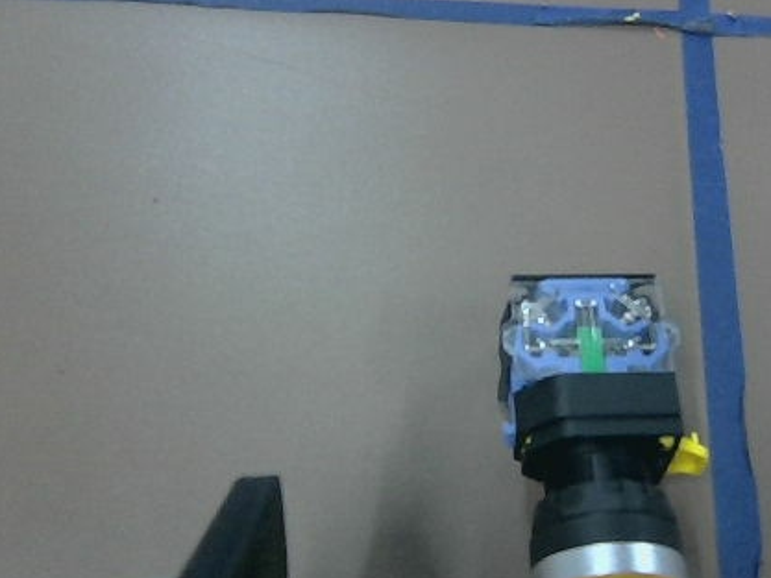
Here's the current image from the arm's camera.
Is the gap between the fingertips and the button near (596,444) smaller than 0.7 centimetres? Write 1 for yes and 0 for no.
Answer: 0
